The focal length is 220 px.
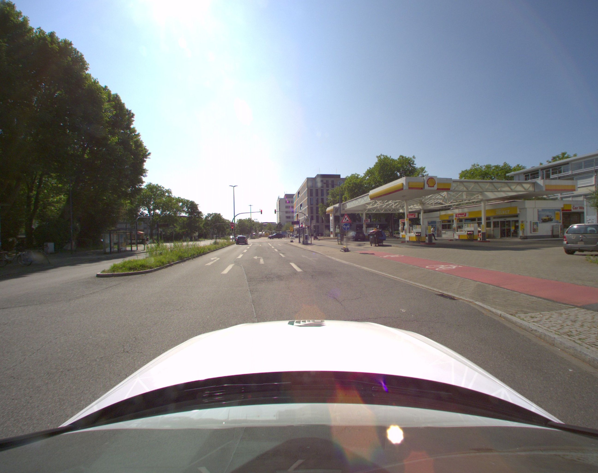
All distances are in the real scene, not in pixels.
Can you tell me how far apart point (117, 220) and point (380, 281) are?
135ft

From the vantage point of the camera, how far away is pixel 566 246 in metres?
12.0

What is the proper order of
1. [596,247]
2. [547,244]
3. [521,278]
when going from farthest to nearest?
[547,244]
[596,247]
[521,278]

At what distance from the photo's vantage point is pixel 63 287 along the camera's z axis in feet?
22.1

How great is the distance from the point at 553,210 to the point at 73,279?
40.8 meters

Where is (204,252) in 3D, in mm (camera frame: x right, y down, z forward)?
(-7933, 1389, 18052)

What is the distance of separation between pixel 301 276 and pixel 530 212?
30.3 meters

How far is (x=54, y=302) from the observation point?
16.9 ft

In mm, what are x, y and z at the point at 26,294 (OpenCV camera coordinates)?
(-7414, 1575, 6000)

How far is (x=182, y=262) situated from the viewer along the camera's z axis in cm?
1278

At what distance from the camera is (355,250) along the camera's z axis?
18501 millimetres

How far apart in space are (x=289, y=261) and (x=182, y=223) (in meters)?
78.4

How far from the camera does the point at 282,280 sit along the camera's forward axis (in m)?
7.56

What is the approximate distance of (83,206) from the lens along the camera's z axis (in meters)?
27.6

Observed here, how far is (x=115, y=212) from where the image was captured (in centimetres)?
3349

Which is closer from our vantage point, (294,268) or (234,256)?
(294,268)

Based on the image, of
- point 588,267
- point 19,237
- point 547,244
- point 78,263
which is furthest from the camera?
point 19,237

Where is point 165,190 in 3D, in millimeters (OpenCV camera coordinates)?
(-46654, -14830, 75979)

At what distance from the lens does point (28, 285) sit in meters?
7.69

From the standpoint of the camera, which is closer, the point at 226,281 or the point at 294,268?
the point at 226,281

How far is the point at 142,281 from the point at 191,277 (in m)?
1.50

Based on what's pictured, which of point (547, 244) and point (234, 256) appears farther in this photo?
point (547, 244)

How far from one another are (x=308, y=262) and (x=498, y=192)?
27362mm
